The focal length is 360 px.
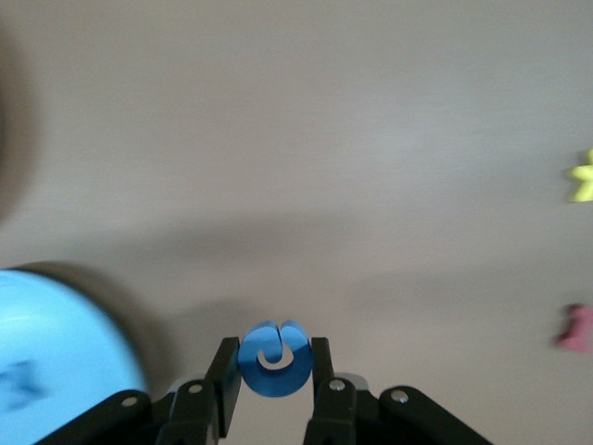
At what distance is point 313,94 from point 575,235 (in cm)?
20.2

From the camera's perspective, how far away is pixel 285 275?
0.252 meters

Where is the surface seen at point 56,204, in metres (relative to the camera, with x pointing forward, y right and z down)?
(0.252, -0.172, -0.014)

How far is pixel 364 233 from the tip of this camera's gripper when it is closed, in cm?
11.3

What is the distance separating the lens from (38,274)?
25.8 cm

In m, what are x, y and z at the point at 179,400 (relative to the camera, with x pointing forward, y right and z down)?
(0.109, -0.037, 0.054)

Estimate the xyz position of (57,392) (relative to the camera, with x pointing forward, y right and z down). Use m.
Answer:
(0.257, -0.175, 0.122)

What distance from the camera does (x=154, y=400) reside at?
264 millimetres

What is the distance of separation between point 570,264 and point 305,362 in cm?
21.2

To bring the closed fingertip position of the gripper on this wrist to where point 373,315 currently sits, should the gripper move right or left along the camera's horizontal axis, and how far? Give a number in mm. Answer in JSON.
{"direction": "right", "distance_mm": 64}

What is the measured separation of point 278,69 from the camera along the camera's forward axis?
23.7cm

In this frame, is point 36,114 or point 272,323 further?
point 36,114

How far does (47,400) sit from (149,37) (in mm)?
268

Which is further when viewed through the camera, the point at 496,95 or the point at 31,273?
the point at 31,273

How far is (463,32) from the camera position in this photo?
231 mm

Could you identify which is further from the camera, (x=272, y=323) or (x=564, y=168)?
(x=564, y=168)

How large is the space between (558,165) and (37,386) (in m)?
0.396

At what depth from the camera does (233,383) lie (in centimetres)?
13.9

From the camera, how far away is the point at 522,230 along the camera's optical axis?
0.243 m

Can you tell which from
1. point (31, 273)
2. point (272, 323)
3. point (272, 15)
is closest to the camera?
point (272, 323)

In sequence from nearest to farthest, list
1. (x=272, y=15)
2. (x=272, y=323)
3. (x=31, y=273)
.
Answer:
(x=272, y=323) → (x=272, y=15) → (x=31, y=273)

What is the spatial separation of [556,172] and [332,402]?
22.7cm

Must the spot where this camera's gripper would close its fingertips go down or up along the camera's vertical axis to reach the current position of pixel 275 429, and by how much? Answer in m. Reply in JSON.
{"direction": "down", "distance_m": 0.092}

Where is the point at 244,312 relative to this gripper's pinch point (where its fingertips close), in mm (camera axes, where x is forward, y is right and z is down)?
(92, -28, 4)

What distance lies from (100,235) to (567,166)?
1.064ft

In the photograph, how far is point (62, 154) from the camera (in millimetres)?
248

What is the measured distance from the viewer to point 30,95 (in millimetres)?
245
